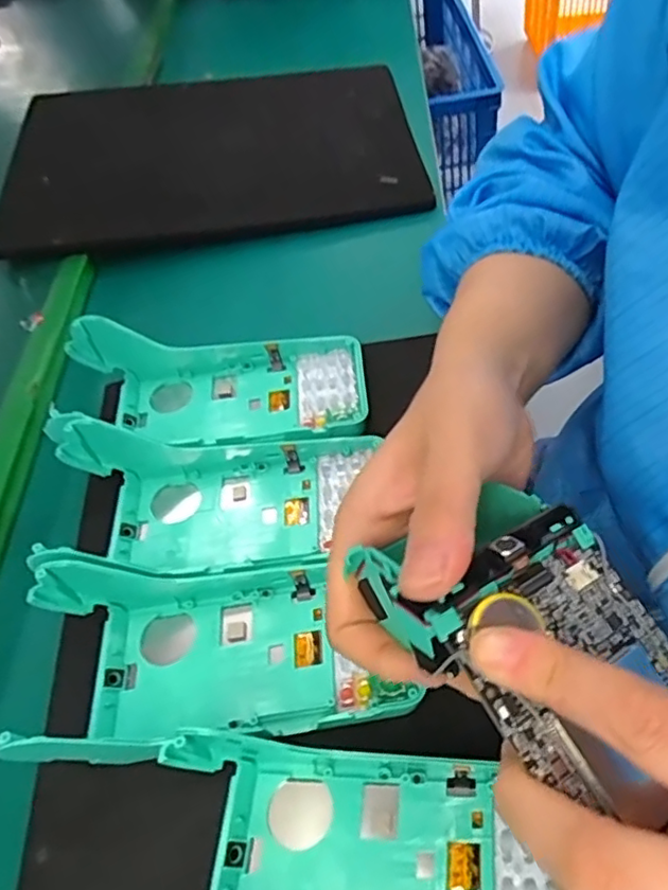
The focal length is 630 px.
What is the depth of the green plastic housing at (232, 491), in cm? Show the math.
Edges: (43, 429), (370, 456)
True size ≈ 17.0 cm
Apparent size = √((370 - 43)² + (456 - 429)²) = 328 px
Depth = focal length × true size / apparent size = 630 × 17.0 / 328 = 32.7 cm
